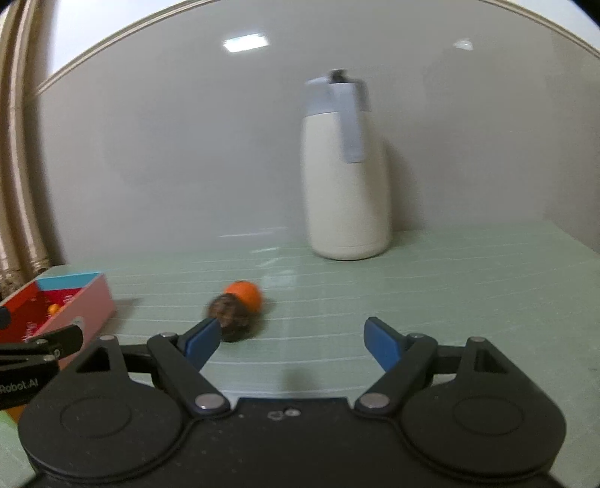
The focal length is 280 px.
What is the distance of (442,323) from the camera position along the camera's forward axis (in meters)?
0.23

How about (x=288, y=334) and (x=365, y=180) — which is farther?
(x=365, y=180)

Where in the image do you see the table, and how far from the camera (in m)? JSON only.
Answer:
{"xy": [469, 293], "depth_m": 0.264}

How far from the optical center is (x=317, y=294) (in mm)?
316

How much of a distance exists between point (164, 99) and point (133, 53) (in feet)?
0.54

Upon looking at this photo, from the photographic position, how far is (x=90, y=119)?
467 mm

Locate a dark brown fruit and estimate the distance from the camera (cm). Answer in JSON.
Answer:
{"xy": [231, 315], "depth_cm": 24.0}

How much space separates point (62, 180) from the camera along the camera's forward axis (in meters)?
0.53

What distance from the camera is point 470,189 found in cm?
44.9

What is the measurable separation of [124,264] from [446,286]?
1.876 feet

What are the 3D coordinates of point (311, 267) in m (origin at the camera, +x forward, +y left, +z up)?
(0.387, -0.025, -0.017)

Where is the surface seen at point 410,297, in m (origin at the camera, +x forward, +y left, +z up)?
(0.279, -0.127, -0.046)

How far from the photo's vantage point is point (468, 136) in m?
0.42

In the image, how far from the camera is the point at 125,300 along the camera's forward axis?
1.136ft

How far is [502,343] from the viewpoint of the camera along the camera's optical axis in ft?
0.59

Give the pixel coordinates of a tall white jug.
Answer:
(347,165)

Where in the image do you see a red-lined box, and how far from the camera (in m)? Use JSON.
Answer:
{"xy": [86, 300], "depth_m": 0.256}

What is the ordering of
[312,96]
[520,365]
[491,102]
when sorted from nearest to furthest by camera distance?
[520,365]
[312,96]
[491,102]

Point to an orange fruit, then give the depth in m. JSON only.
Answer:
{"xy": [246, 293], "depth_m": 0.271}

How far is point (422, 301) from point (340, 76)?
0.29m

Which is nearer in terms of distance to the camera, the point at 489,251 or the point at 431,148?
the point at 489,251

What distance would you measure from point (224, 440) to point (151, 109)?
23.42 inches
